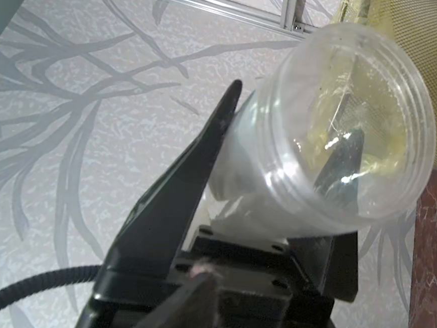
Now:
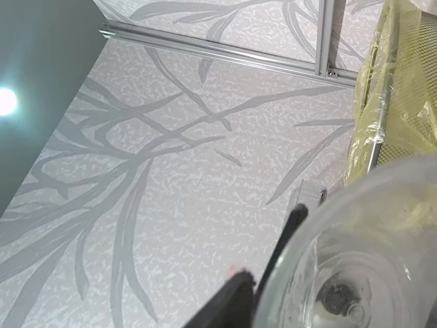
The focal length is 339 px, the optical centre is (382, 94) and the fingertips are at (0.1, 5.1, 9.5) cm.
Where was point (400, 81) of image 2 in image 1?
[370, 36]
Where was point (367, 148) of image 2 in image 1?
[334, 99]
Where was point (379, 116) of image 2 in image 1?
[349, 67]
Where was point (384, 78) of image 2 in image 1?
[355, 33]
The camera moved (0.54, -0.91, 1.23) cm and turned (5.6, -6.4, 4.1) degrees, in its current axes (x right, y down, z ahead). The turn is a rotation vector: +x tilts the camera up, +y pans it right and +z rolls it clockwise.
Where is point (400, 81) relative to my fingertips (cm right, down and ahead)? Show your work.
Same point in image 1: (370, 36)
Lens distortion: small, but non-square pixels can throw off triangulation
Depth ≈ 32.4 cm
Right of the camera = (x − centre x) × depth ÷ focal length = (400 − 382) × 32.4 ÷ 339 = 1.7 cm
Down from the camera = (y − centre y) × depth ÷ focal length = (81 − 94) × 32.4 ÷ 339 = -1.2 cm
From the fingertips = (right, down, depth) − fingertips = (1.7, -1.2, 32.4) − (0.1, 5.1, 9.5) = (1.6, -6.3, 22.9) cm
Would closing now pinch that exact spot? no
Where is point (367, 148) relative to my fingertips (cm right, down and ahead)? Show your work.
Same point in image 1: (334, 99)
Lens distortion: small, but non-square pixels can throw off triangulation
Depth ≈ 32.8 cm
Right of the camera ≈ -1.5 cm
Down from the camera ≈ 4.9 cm
From the fingertips = (right, down, depth) − fingertips = (-1.5, 4.9, 32.8) − (0.1, 5.1, 9.5) = (-1.6, -0.2, 23.3) cm
Would closing now pinch that exact spot? no
